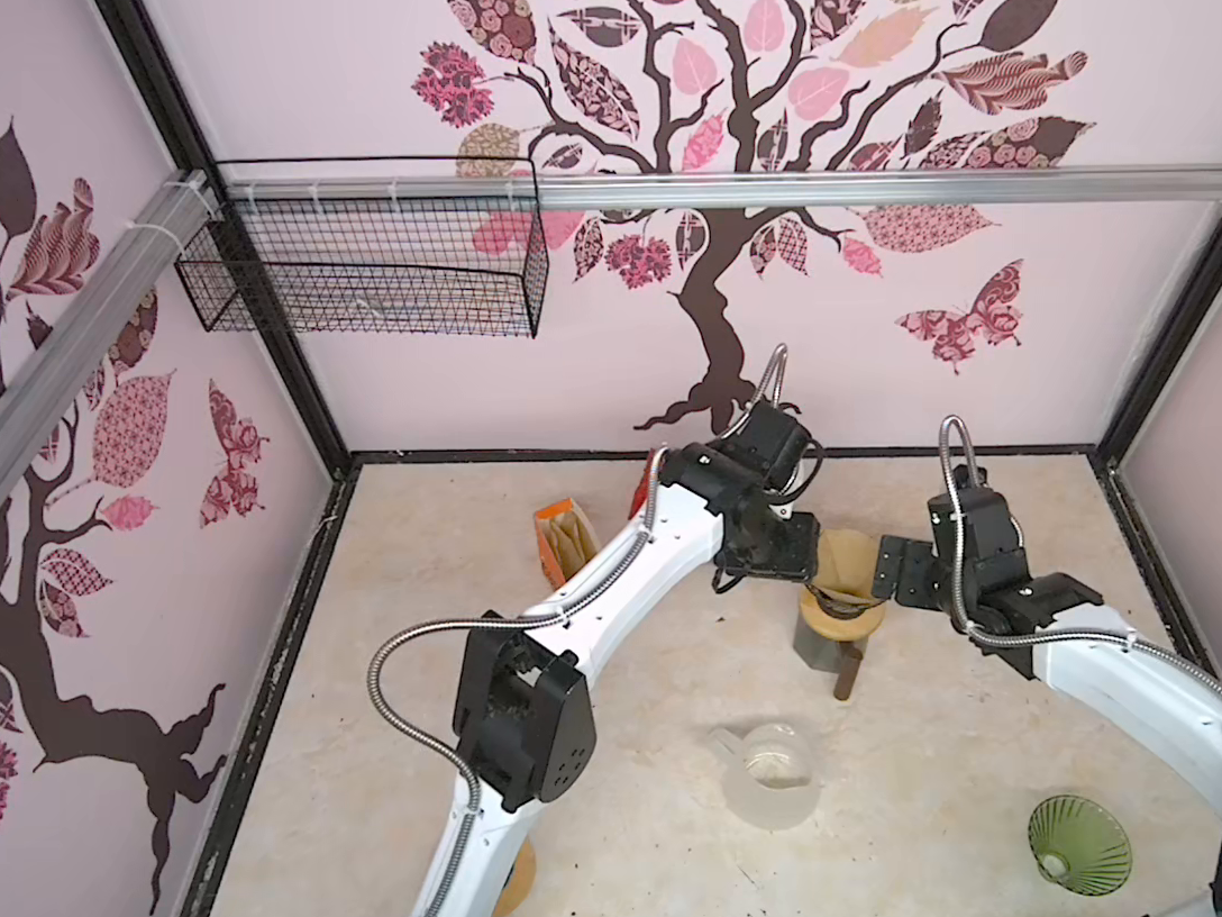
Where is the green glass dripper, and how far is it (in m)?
(1077, 844), 0.844 m
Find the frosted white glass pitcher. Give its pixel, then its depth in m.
(772, 778), 0.916 m
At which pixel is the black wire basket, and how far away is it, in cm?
(322, 248), 96.3 cm
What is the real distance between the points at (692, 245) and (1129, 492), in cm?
76.9
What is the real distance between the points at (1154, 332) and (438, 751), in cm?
108.5
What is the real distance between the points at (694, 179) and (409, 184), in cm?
32.5
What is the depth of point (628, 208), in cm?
98.5
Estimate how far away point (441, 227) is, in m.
0.948
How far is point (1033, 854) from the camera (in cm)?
79.2
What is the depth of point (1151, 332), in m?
1.137
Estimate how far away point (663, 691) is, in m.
0.984
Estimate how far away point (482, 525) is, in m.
1.151
